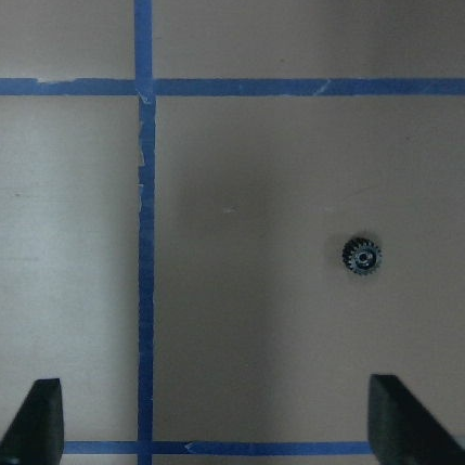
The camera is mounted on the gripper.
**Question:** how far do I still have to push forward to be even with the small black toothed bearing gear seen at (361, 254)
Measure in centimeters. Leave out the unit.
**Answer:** 15.3

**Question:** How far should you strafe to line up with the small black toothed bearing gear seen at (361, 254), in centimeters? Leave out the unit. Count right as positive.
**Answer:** +10.3

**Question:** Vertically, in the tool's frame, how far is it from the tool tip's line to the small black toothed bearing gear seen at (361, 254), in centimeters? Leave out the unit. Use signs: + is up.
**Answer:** +1.1

